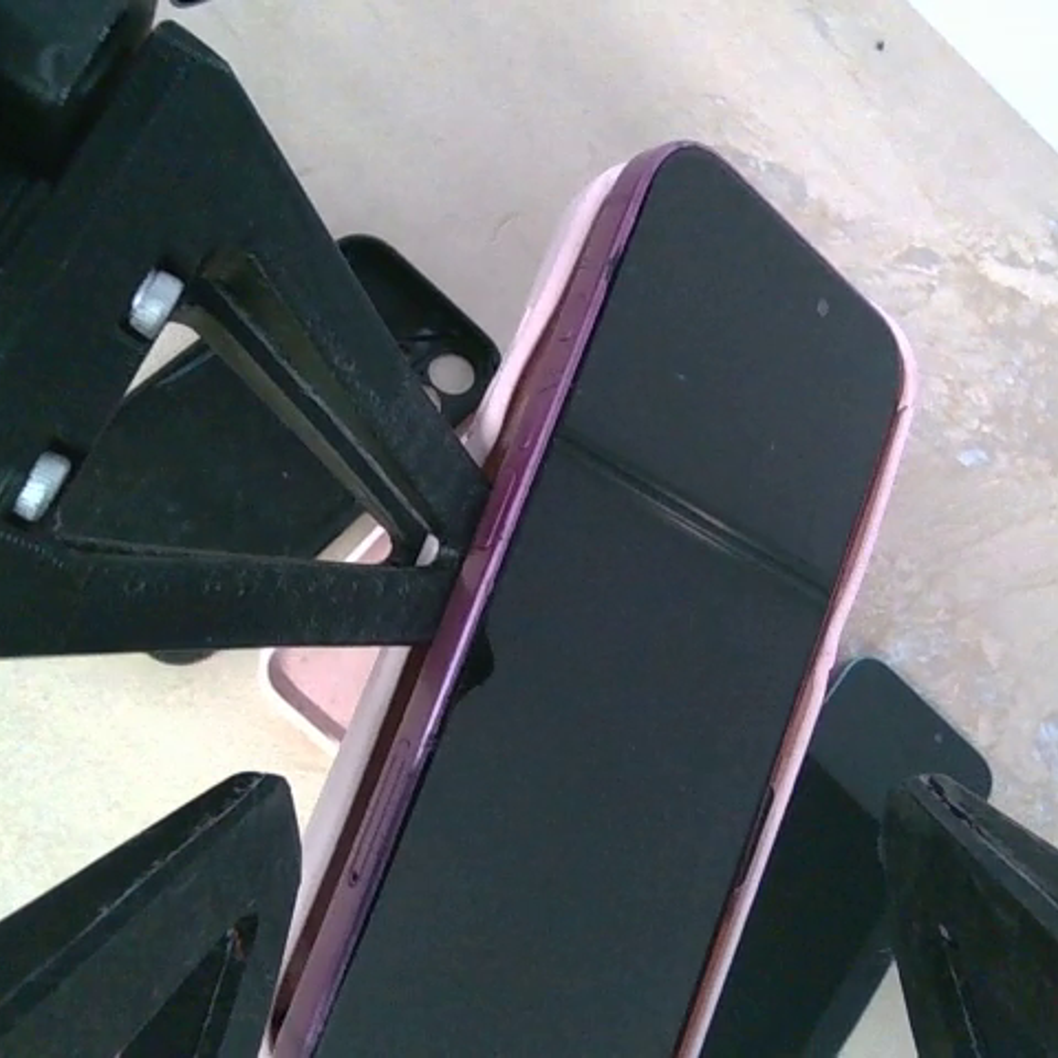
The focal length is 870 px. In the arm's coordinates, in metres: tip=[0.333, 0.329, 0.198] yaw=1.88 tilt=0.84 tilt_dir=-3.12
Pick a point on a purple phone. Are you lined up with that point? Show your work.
Purple phone: pixel (309, 986)
Where the gripper would land if lowered straight down: (534, 824)
Error right in the picture: about -0.028 m
Error up in the picture: about -0.021 m
Picture right, in the arm's axes = (cos(yaw), sin(yaw)) = (cos(1.88), sin(1.88)) = (-0.304, 0.953)
Picture up, in the arm's axes = (-sin(yaw), cos(yaw)) = (-0.953, -0.304)
Move = error right * picture right + error up * picture up = -0.028 * (-0.304, 0.953) + (-0.021) * (-0.953, -0.304) = (0.029, -0.020) m
Target = tip + move = (0.333, 0.329) + (0.029, -0.020) = (0.362, 0.309) m
Length of the move = sqrt(0.029^2 + (-0.020)^2) = 0.035 m
Lined up (within 0.02 m)? 0.035 >= 0.02, so no
